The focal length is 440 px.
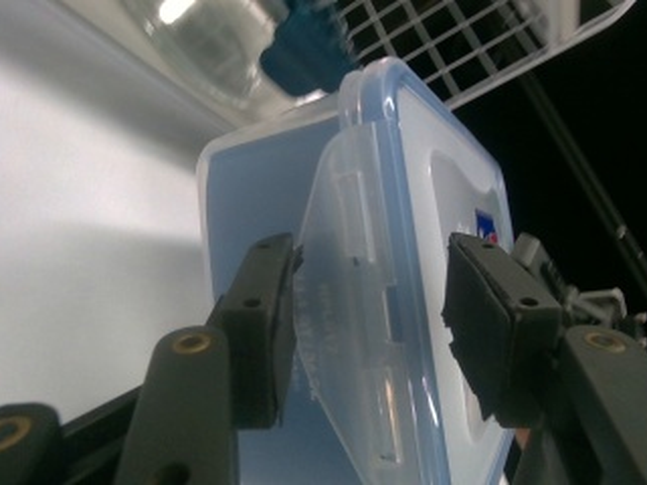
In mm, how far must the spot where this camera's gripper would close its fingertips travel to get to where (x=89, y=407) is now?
85

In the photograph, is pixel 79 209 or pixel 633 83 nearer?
pixel 79 209

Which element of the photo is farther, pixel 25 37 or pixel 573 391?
pixel 25 37

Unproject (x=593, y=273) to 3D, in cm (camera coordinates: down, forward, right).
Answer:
(7.6, 104.7, 65.4)

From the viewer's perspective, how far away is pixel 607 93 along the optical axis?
1172mm

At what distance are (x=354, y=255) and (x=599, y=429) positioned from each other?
0.054 m

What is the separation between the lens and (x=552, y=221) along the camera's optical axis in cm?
111.2

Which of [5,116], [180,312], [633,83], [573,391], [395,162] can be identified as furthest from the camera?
[633,83]

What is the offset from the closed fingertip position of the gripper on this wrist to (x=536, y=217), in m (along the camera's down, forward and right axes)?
(-0.073, 1.021, 0.546)

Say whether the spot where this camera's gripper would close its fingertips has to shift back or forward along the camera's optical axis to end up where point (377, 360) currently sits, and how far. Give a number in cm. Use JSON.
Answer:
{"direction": "back", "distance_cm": 2.1}

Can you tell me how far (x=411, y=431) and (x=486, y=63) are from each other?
0.854 ft

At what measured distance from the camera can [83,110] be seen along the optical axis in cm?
15.9

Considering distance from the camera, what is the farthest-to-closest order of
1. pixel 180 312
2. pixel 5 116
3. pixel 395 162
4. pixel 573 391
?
pixel 180 312 → pixel 5 116 → pixel 395 162 → pixel 573 391

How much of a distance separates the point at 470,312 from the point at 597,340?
0.022 meters

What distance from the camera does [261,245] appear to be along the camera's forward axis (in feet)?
0.315

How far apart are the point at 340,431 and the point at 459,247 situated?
0.046 metres

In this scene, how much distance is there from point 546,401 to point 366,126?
0.062 m

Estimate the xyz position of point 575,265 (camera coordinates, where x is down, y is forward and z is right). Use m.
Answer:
(0.057, 1.071, 0.623)

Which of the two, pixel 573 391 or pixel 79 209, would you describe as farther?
pixel 79 209

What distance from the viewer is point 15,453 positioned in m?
0.049

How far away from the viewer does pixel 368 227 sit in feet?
0.307

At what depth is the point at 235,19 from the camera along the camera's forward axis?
303 millimetres

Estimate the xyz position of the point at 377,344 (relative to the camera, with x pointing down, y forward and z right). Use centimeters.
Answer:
(2.1, 9.2, 1.1)

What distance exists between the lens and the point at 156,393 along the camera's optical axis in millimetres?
57

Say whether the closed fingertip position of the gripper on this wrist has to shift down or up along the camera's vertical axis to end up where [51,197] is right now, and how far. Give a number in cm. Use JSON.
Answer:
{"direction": "up", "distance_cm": 2.0}

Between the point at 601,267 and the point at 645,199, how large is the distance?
213mm

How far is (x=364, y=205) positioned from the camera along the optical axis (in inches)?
3.70
